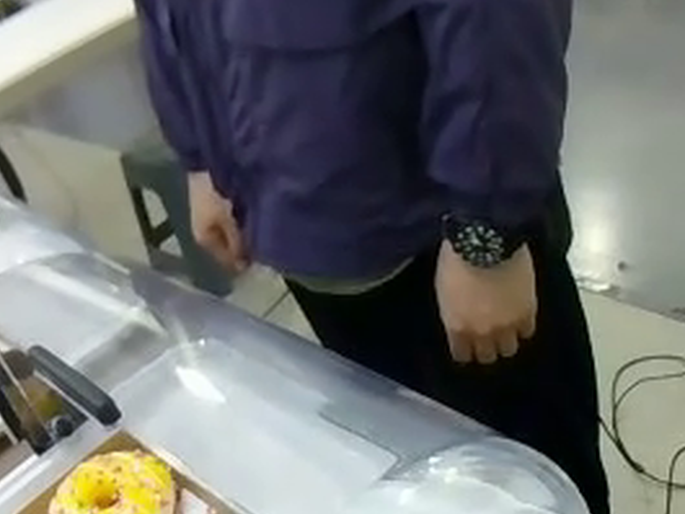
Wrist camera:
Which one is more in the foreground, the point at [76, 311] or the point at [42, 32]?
The point at [76, 311]

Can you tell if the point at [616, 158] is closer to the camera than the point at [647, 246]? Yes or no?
No

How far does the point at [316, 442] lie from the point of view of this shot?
0.47 metres

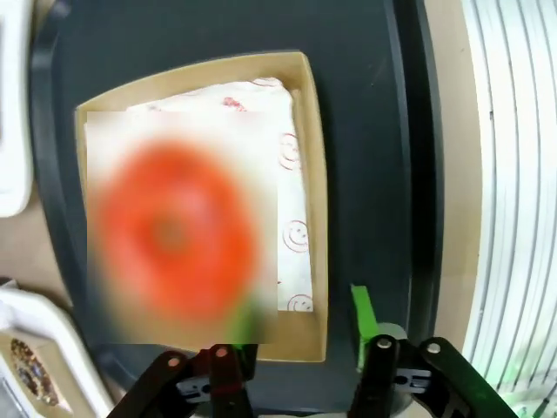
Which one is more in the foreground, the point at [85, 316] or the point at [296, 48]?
The point at [296, 48]

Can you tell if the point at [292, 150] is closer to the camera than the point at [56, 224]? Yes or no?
Yes

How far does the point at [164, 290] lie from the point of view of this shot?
0.15 metres

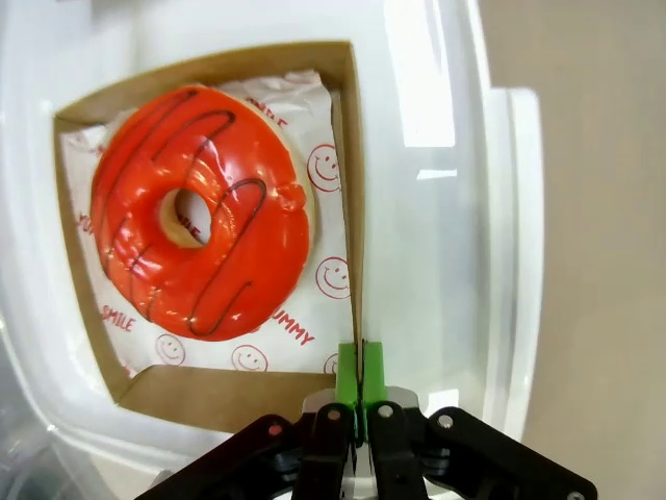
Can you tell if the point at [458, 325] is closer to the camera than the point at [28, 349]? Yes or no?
Yes

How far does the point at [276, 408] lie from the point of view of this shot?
0.15 metres

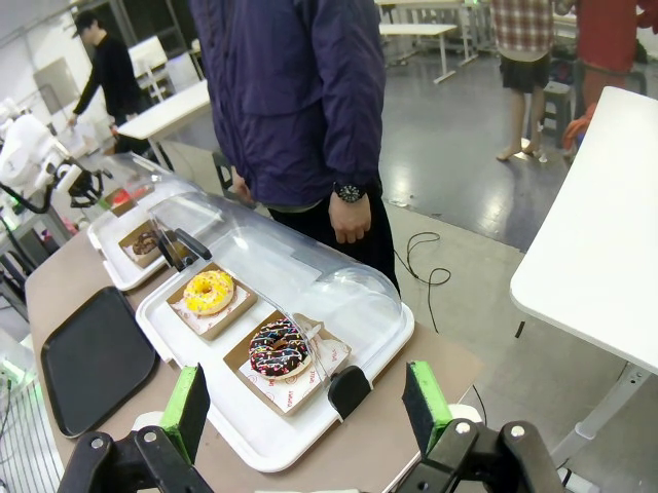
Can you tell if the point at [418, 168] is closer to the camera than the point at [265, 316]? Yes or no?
No

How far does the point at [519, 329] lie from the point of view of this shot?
1.37 metres

